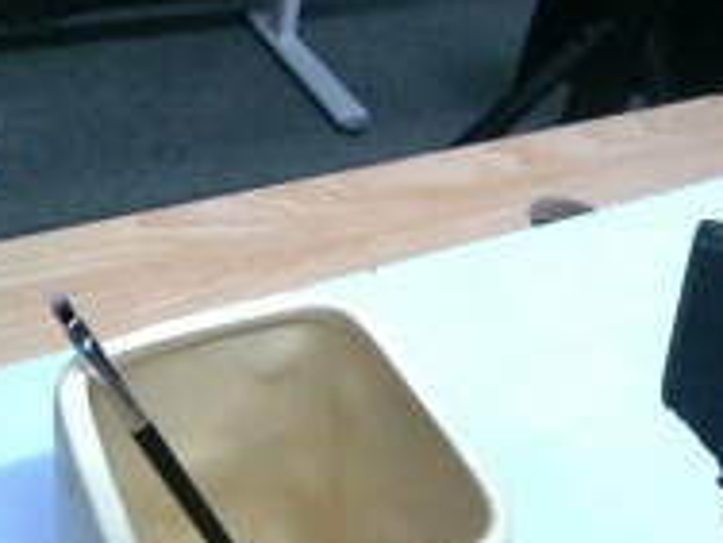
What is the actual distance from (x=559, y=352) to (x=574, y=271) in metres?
0.061

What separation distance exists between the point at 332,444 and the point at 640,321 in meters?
0.223

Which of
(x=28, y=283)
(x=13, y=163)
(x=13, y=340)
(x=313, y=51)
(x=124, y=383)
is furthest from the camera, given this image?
(x=313, y=51)

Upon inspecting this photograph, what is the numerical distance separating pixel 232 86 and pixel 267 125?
0.150m

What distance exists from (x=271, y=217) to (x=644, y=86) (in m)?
1.284

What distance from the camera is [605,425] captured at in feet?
1.174

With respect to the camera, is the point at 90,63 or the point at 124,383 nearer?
the point at 124,383

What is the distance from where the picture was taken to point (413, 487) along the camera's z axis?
0.684 feet

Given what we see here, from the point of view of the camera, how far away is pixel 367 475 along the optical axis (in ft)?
0.754

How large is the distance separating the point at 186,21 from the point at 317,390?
178.2cm

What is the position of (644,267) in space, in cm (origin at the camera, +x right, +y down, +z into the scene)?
(13.9, -0.3, 44.4)

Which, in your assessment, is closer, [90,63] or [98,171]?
[98,171]

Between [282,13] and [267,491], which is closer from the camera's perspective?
[267,491]

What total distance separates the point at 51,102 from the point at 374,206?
125.8cm

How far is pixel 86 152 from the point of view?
4.731 feet

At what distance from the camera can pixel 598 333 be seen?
1.313 feet

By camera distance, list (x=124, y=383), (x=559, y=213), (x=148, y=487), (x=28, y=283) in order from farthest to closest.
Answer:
(x=559, y=213) → (x=28, y=283) → (x=148, y=487) → (x=124, y=383)

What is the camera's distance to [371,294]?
0.389 metres

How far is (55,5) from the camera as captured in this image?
5.912ft

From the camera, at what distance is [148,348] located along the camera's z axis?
19.5 centimetres

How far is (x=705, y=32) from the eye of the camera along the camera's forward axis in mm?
1456

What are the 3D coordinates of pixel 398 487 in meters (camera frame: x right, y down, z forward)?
(0.008, 0.054, 0.215)

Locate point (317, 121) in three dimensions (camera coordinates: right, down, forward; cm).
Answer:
(-9.1, -29.6, 164.4)
